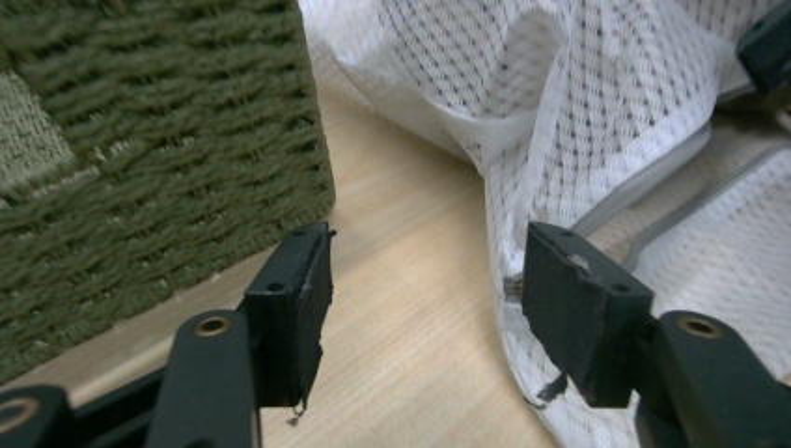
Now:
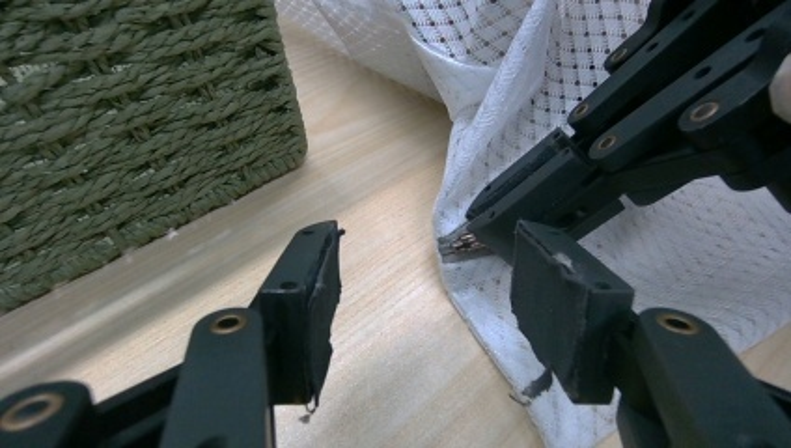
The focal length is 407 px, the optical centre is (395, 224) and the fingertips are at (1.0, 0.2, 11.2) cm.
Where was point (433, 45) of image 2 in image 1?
[456, 108]
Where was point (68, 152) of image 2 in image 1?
[141, 209]
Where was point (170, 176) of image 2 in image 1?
[220, 227]
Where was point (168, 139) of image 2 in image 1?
[221, 195]
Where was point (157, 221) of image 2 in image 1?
[205, 265]
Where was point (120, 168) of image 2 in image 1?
[180, 221]
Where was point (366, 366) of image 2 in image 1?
[392, 400]
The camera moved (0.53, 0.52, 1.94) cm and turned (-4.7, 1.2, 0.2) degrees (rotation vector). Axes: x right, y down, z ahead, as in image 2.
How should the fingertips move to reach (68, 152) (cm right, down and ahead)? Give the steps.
In image 1: (141, 209)
Lens distortion: small
Without the rotation = (141, 209) rotated by (4.7, -1.2, -0.2) degrees = (127, 176)
Shift in x = 127 - 68 = 59 px
Pixels from centre = 127 - 395 = -268 px
Depth = (focal length · move right - pixels from centre · move ahead) / shift = (407 · 0.53 - (-268) · 1.94) / 59 = (215.71 - (-519.92)) / 59 = 735.63 / 59 = 12.5 cm
Right of the camera ≈ -10.2 cm
Down from the camera ≈ -2.3 cm
From the fingertips = (right, down, depth) - fingertips = (-10.2, -2.3, 12.5) - (1.0, 0.2, 11.2) = (-11.2, -2.5, 1.3) cm
Between the fingers? no
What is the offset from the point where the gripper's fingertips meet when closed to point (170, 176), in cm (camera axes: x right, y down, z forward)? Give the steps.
In image 1: (220, 227)
Lens distortion: small
Without the rotation = (220, 227) rotated by (4.7, -1.2, -0.2) degrees = (209, 194)
Shift in x = 209 - 170 = 39 px
Pixels from centre = 209 - 395 = -186 px
Depth = (focal length · move right - pixels from centre · move ahead) / shift = (407 · 0.53 - (-186) · 1.94) / 39 = (215.71 - (-360.84)) / 39 = 576.55 / 39 = 14.8 cm
Right of the camera = (x - centre x) · depth / focal length = (170 - 395) · 14.8 / 407 = -8.2 cm
Down from the camera = (y - centre y) · depth / focal length = (176 - 224) · 14.8 / 407 = -1.7 cm
From the fingertips = (right, down, depth) - fingertips = (-8.2, -1.7, 14.8) - (1.0, 0.2, 11.2) = (-9.2, -1.9, 3.6) cm
Between the fingers? no
